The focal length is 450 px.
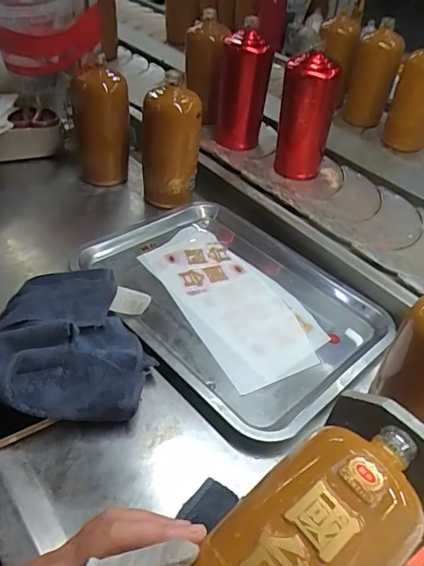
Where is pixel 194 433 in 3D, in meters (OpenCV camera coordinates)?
(-0.016, 0.141, 0.428)

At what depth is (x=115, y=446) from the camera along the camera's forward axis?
0.409 m

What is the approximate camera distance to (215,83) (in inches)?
35.44

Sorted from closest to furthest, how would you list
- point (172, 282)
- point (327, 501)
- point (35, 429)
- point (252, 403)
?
point (327, 501) → point (35, 429) → point (252, 403) → point (172, 282)

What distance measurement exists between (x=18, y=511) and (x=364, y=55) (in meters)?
1.003

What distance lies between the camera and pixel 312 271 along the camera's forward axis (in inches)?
24.42

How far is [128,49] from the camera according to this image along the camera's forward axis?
48.17 inches

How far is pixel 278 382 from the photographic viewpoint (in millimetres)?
483

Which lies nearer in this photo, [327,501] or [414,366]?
[327,501]

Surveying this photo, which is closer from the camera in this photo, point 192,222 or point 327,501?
point 327,501

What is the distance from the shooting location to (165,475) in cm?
39.3

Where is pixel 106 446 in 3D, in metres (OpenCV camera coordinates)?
(-0.095, 0.147, 0.409)

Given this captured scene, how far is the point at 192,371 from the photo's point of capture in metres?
0.472

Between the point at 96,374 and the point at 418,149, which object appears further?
the point at 418,149

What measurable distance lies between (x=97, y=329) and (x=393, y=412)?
11.31 inches

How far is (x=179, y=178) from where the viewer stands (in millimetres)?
681

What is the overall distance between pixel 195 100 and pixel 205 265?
243 mm

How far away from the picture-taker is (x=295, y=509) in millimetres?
245

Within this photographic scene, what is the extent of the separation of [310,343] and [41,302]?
0.982ft

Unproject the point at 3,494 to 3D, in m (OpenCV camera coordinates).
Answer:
(-0.166, 0.169, 0.364)

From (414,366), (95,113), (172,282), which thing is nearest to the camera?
(414,366)

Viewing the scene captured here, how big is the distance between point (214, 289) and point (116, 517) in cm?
33.9

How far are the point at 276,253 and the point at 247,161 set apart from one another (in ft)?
0.803
